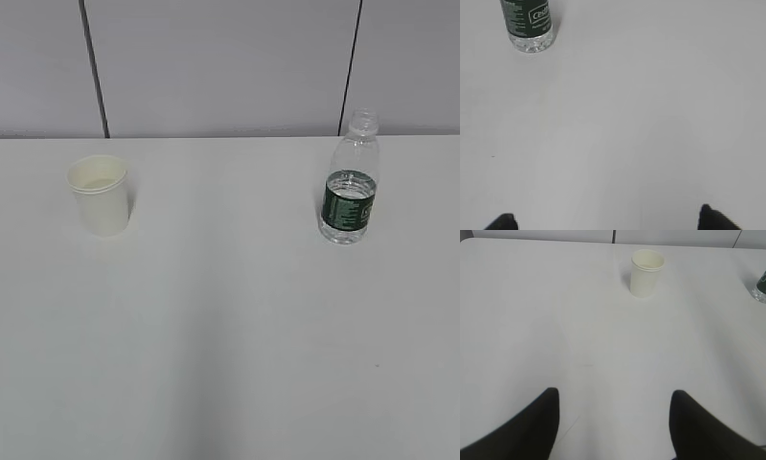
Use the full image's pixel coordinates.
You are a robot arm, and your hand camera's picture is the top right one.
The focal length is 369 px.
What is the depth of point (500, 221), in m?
0.110
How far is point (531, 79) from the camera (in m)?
0.479
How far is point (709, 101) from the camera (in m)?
0.462
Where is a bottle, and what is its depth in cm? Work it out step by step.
Pixel: (526, 16)
Endpoints: (505, 22), (549, 14)
Span in pixels = √((549 - 505)² + (22 - 14)²) = 45 px
True span ≈ 5.8 cm
Depth = focal length · true span / span in pixels = 369 · 5.8 / 45 = 47.6 cm
